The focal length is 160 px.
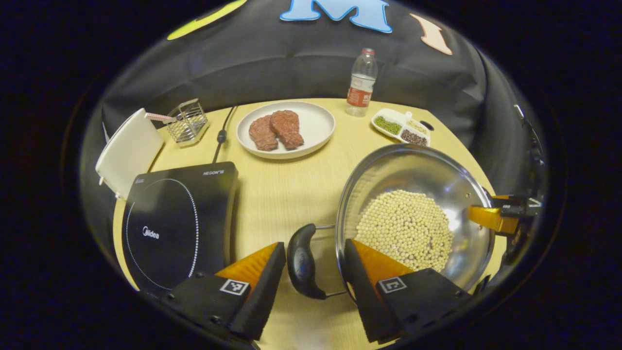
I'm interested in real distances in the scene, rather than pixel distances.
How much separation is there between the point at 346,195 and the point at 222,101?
1.573 feet

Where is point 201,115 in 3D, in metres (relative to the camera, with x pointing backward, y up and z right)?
(-0.318, 0.192, -0.302)

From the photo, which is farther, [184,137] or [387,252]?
[184,137]

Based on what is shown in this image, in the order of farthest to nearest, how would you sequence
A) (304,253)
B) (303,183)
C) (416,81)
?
1. (416,81)
2. (303,183)
3. (304,253)

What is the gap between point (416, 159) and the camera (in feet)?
0.600

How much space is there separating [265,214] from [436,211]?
0.265 m

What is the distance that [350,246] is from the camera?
11.9 centimetres

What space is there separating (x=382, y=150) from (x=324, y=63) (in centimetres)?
34.9

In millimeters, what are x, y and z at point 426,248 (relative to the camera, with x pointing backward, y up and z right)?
(-149, -114, 161)

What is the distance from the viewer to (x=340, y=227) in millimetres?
124

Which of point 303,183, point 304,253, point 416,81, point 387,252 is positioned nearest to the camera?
point 304,253

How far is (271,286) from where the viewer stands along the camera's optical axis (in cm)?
8.3

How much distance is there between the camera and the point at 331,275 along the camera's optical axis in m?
0.154

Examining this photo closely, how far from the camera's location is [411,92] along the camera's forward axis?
38.0 centimetres

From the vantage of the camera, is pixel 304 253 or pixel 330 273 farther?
pixel 330 273

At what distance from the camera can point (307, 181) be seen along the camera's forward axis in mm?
237

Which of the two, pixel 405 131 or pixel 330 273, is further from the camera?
pixel 405 131

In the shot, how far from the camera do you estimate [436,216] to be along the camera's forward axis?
0.586 feet

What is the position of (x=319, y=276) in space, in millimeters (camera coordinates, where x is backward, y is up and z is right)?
(-154, -139, 11)

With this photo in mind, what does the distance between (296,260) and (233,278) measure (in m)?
0.051

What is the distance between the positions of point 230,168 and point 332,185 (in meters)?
0.150

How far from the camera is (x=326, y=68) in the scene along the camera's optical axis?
1.069 ft

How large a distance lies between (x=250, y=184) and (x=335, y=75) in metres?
0.395
